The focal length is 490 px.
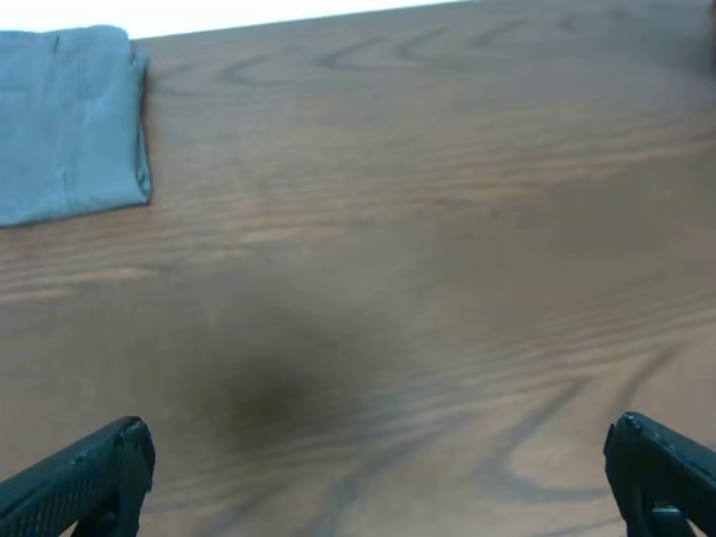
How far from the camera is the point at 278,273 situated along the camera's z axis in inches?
15.33

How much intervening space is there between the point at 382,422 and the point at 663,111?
473mm

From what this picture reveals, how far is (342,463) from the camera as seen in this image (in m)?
0.31

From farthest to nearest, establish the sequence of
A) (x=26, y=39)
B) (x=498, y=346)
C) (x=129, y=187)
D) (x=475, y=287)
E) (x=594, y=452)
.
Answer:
(x=26, y=39) > (x=129, y=187) > (x=475, y=287) > (x=498, y=346) > (x=594, y=452)

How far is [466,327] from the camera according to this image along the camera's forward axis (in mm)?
363

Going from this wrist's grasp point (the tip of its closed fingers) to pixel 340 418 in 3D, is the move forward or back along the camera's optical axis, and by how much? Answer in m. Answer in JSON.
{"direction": "forward", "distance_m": 0.228}

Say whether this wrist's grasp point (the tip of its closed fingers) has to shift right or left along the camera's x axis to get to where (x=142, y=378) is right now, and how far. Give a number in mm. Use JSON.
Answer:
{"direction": "left", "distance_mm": 151}

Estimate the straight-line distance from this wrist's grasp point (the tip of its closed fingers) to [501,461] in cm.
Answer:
24.6

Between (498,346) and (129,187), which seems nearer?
(498,346)

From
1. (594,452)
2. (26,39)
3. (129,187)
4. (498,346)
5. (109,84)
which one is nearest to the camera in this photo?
(594,452)

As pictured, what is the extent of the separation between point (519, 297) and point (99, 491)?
1.132 feet

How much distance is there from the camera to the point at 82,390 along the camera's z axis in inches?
13.11

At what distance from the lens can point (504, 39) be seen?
60.1 centimetres

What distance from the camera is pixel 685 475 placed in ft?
0.23

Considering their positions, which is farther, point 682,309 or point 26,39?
point 26,39

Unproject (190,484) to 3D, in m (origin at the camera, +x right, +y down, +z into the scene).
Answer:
(-0.102, 0.132, 0.299)

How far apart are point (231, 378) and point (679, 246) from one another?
389mm

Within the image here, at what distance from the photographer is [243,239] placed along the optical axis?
0.41 m

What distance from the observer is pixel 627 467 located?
8.6 centimetres

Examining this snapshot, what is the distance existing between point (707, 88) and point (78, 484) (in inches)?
27.67

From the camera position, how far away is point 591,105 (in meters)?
0.53

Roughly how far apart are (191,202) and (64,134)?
0.427 ft

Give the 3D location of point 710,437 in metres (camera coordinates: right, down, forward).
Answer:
(0.240, 0.115, 0.315)

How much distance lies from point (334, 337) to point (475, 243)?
14.7 cm

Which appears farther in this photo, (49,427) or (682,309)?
(682,309)

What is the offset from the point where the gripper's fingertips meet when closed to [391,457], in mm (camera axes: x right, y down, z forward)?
(18, 87, 213)

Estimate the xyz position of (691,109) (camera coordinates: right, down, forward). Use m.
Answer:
(0.377, -0.180, 0.526)
